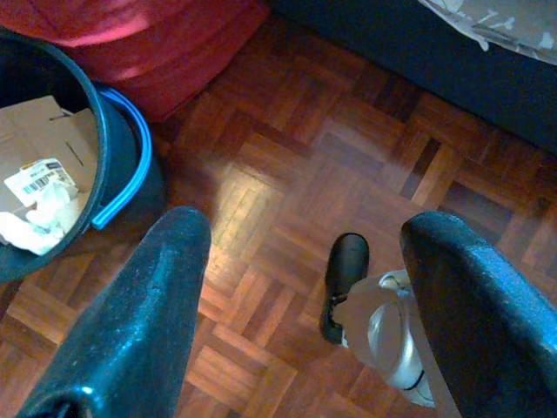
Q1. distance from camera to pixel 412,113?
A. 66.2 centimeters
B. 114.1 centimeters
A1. A.

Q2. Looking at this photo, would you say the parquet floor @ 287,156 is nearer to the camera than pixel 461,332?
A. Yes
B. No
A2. B.

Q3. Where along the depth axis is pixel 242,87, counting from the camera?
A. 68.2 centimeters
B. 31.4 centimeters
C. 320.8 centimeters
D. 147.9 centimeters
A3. A.

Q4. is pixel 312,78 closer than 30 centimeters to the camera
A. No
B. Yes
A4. A.

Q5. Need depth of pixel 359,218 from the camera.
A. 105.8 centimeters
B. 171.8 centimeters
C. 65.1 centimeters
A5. C.

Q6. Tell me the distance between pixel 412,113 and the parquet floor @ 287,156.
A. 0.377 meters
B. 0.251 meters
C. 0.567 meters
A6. B.

